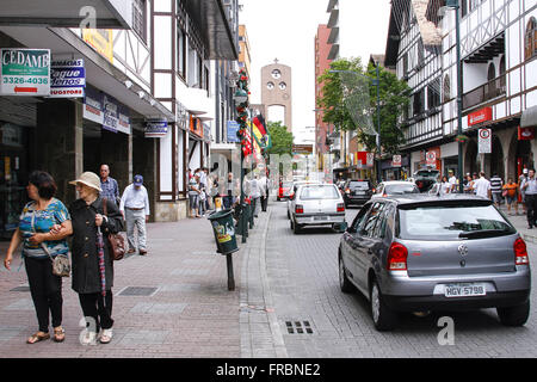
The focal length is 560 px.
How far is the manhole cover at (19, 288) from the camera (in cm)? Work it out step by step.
Edge pixels: (9, 290), (29, 288)
Physical span ≈ 28.3 cm
Span in the image = √((29 - 9)² + (290 - 288)²) = 20 px
Depth = focal length · physical span / span in the image = 560 · 28.3 / 20 = 792.4 cm
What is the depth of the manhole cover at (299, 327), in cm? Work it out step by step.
Edge pixels: (286, 327), (311, 327)
Physical span ≈ 28.5 cm
Span in the image = 311 - 286 = 25 px
Depth = focal length · physical span / span in the image = 560 · 28.5 / 25 = 638.4 cm
